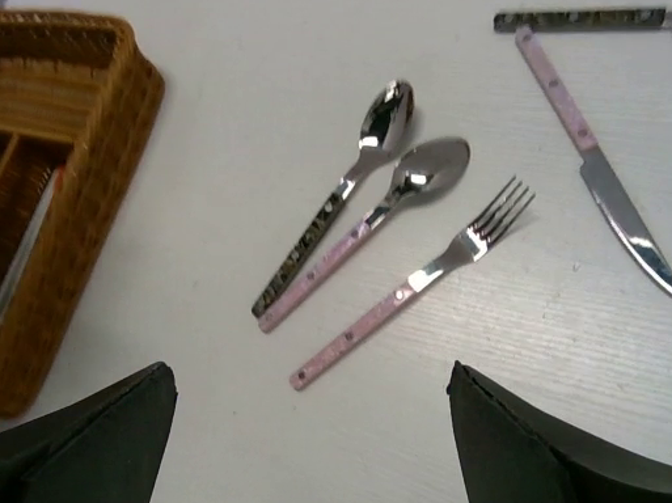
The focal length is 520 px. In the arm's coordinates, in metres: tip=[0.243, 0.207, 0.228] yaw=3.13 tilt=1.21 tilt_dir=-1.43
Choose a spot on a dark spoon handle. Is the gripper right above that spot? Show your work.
Dark spoon handle: pixel (294, 260)
Going straight down, the gripper lands at: (440, 431)
Error right in the image ≈ -0.105 m
Error up in the image ≈ 0.133 m
Image right, in the arm's axes = (cos(yaw), sin(yaw)) = (cos(3.13), sin(3.13)) = (-1.000, 0.012)
Image up, in the arm's axes = (-sin(yaw), cos(yaw)) = (-0.012, -1.000)
Move = error right * image right + error up * image up = -0.105 * (-1.000, 0.012) + 0.133 * (-0.012, -1.000) = (0.103, -0.134) m
New position = tip + move = (0.243, 0.207) + (0.103, -0.134) = (0.346, 0.073) m
Length of the move = sqrt(0.103^2 + (-0.134)^2) = 0.169 m
Lined up (within 0.02 m)? 0.169 >= 0.02, so no
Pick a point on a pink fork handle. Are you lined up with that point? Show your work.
Pink fork handle: pixel (354, 334)
Going straight down, the gripper lands at: (440, 431)
Error right in the image ≈ -0.058 m
Error up in the image ≈ 0.070 m
Image right, in the arm's axes = (cos(yaw), sin(yaw)) = (cos(3.13), sin(3.13)) = (-1.000, 0.012)
Image up, in the arm's axes = (-sin(yaw), cos(yaw)) = (-0.012, -1.000)
Move = error right * image right + error up * image up = -0.058 * (-1.000, 0.012) + 0.070 * (-0.012, -1.000) = (0.057, -0.071) m
New position = tip + move = (0.243, 0.207) + (0.057, -0.071) = (0.300, 0.136) m
Length of the move = sqrt(0.057^2 + (-0.071)^2) = 0.091 m
Lined up (within 0.02 m)? 0.091 >= 0.02, so no
